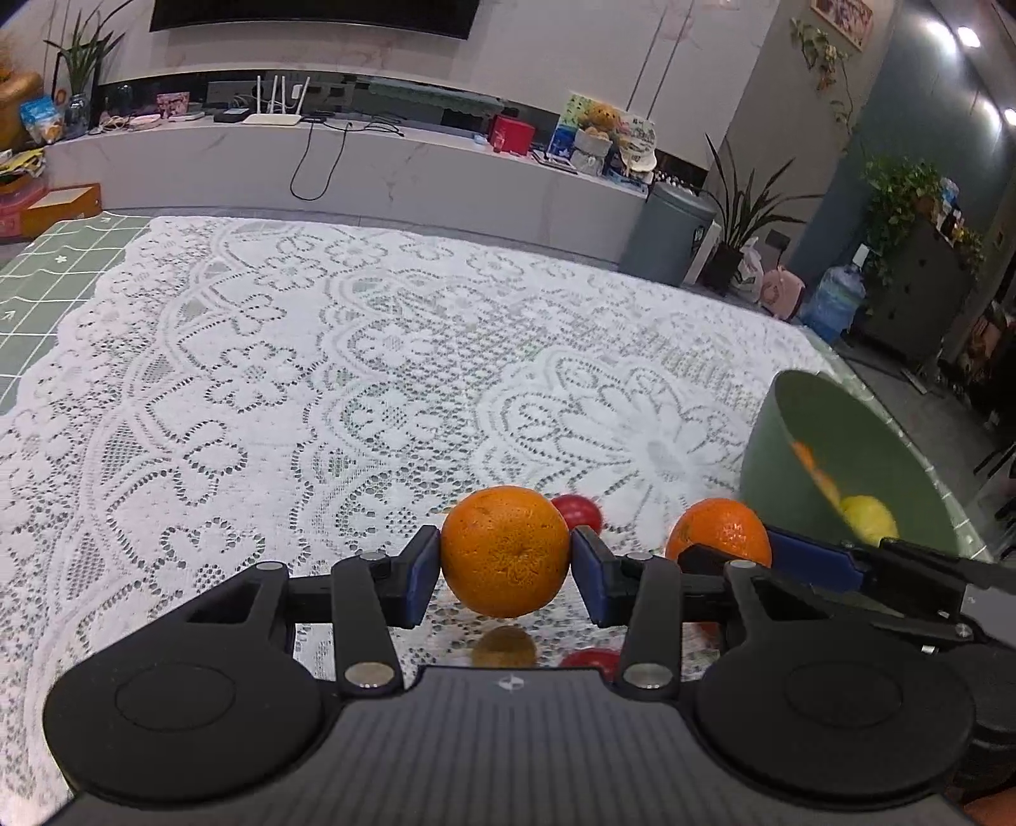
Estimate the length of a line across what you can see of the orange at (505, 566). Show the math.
True size ~ 4.2 cm
Opposite edges: (505, 486), (505, 617)
Apparent size = 617 - 486 = 131 px
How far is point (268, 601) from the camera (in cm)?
7.9
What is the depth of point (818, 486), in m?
0.20
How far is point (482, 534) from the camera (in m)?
0.14
